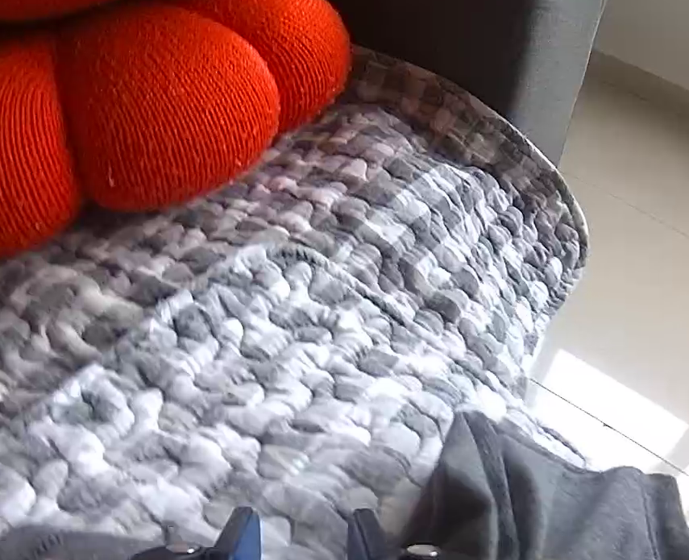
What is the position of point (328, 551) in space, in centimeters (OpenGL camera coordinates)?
(-0.4, -7.9, -16.3)

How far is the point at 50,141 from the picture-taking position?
0.254 m

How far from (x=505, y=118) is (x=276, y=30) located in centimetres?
16.9

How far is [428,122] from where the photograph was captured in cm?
41.5

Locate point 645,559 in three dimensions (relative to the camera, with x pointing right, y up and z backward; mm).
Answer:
(109, -93, -175)

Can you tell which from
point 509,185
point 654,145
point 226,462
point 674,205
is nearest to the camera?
point 226,462

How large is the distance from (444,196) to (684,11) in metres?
1.621

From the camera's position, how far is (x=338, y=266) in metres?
0.298

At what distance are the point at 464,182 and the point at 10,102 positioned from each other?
0.873 feet

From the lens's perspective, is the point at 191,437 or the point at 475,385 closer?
the point at 191,437

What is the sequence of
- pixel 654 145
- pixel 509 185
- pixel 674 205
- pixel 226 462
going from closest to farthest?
1. pixel 226 462
2. pixel 509 185
3. pixel 674 205
4. pixel 654 145

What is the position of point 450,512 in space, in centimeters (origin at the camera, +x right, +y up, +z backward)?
(3.1, -6.4, -15.8)

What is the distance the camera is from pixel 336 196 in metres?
0.326

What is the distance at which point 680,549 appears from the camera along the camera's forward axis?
0.175m

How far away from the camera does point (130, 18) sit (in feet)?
0.922

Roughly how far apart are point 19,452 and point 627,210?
3.954 feet

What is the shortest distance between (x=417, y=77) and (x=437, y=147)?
5.8 centimetres

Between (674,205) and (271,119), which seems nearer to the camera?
(271,119)

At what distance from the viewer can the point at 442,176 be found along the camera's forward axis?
0.360 m

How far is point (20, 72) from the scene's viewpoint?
255 mm

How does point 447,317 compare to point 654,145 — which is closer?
point 447,317

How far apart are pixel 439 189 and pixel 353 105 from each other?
11.7cm

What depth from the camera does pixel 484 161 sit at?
0.409m
